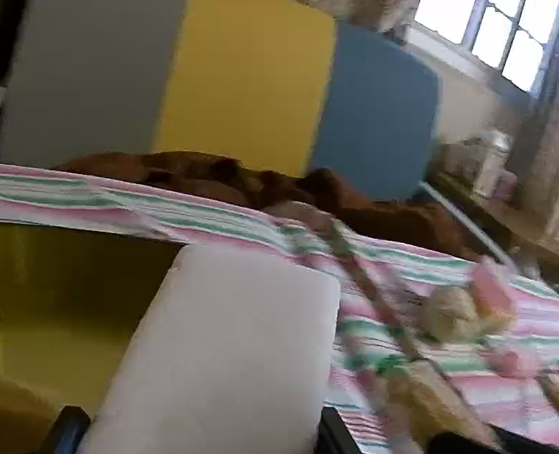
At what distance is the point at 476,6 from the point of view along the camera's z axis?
1.492 metres

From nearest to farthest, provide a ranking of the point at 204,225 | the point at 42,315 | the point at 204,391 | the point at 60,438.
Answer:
the point at 60,438
the point at 204,391
the point at 42,315
the point at 204,225

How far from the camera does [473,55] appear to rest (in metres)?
1.551

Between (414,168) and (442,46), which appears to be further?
(442,46)

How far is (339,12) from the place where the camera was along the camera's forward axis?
1190 millimetres

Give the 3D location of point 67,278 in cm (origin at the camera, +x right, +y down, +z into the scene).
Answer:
(-15.3, 3.5, 28.7)

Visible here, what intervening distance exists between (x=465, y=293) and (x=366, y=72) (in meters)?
0.823

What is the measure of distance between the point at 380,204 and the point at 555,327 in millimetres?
494

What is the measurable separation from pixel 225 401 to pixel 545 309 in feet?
2.659

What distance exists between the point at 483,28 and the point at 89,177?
170.2cm

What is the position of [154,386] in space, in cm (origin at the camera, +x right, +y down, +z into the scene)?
(-3.3, 4.3, 10.8)

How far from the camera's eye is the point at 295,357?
0.122 meters

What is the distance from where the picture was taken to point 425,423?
0.540 feet

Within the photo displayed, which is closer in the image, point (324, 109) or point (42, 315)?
point (42, 315)

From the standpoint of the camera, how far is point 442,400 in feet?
0.556

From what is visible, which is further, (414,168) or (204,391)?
(414,168)

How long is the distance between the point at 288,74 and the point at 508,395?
0.874 m

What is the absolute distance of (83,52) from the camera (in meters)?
0.887

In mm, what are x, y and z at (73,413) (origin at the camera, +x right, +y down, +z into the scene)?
(-54, 49, 99)

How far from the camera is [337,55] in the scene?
1.081 meters

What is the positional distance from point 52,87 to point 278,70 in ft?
1.768

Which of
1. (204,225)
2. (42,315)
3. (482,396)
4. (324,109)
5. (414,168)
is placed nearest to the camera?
(42,315)

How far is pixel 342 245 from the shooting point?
528 millimetres
